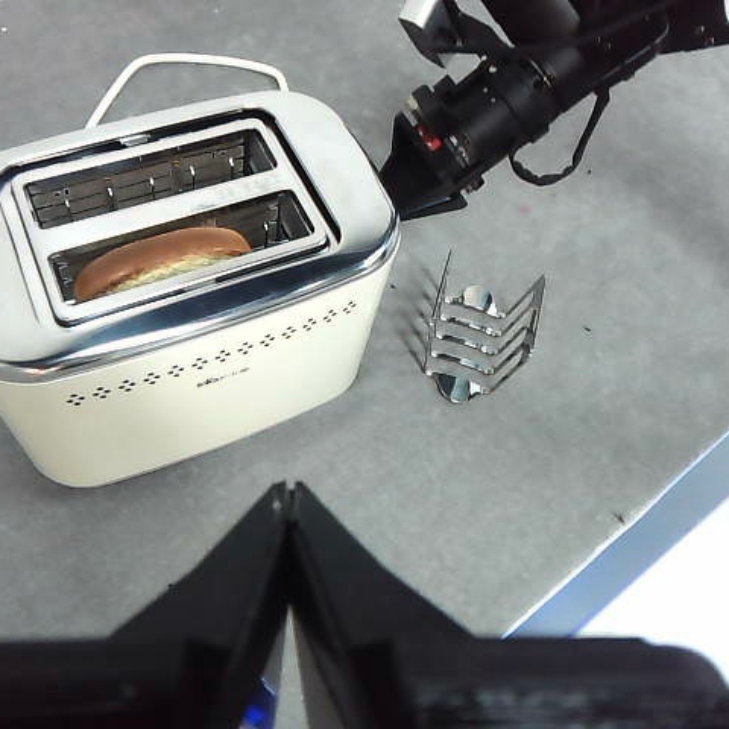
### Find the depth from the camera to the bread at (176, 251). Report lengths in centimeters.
35.4

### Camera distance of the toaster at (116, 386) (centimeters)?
35.5

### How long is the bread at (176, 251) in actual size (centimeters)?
9.0

